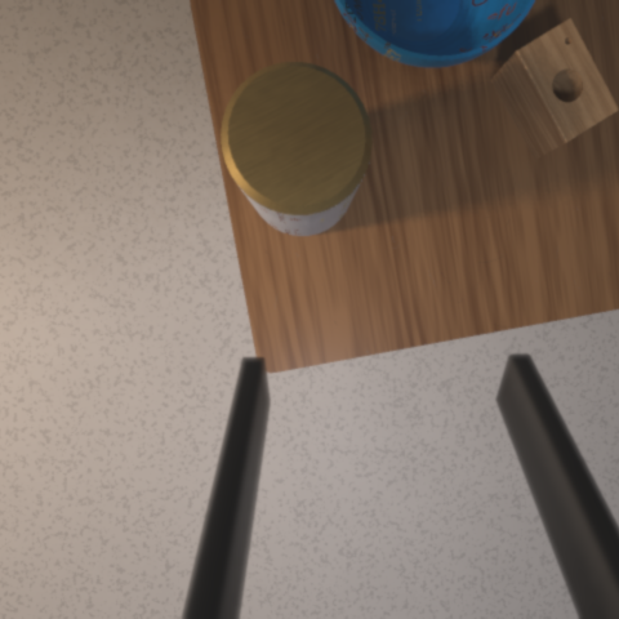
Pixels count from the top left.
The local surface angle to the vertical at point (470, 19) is 50 deg.
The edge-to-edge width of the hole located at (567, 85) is 2.1 centimetres.
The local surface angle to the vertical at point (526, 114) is 0 deg.
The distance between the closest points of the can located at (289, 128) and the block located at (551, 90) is 12.3 centimetres.
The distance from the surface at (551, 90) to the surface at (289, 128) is 18.7 centimetres.
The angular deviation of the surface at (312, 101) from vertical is 90 deg.
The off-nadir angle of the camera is 3 deg.
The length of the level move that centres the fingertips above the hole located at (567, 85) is 21.2 centimetres.
